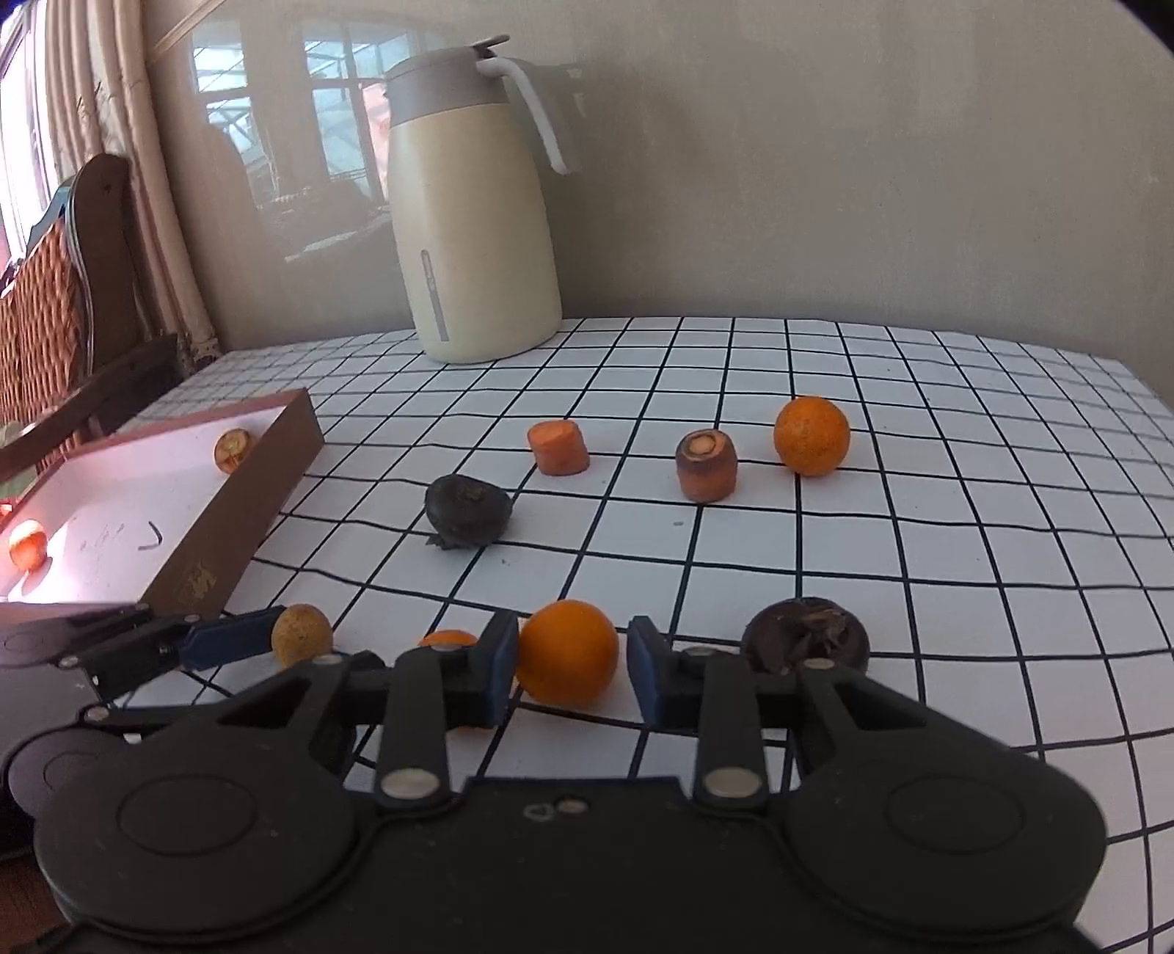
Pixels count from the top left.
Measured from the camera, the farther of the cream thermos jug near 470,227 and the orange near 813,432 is the cream thermos jug.
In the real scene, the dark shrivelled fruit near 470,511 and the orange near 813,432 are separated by one hundred sixty-three millimetres, point to point.
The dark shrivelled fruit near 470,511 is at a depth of two hundred forty-three millimetres.
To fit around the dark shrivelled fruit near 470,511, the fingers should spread thirty-nine millimetres.
